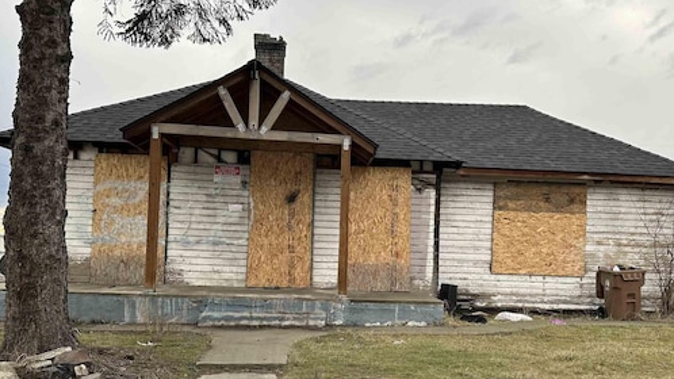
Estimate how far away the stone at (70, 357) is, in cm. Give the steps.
Edges: (53, 360), (91, 358)
Physical span ≈ 31.1 cm
Apparent span = √((91 - 53)² + (360 - 358)²) = 38 px
Focal length ≈ 580 px
Depth = focal length × physical span / apparent span = 580 × 31.1 / 38 = 474.7 cm
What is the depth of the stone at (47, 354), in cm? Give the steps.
Edges: (24, 362), (72, 349)
Physical span ≈ 40.8 cm
Apparent span = √((72 - 24)² + (362 - 349)²) = 50 px
Depth = focal length × physical span / apparent span = 580 × 40.8 / 50 = 473.3 cm
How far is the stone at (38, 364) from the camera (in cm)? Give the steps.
Edges: (24, 366), (52, 363)
Physical span ≈ 23.1 cm
Apparent span = √((52 - 24)² + (366 - 363)²) = 28 px
Depth = focal length × physical span / apparent span = 580 × 23.1 / 28 = 478.5 cm
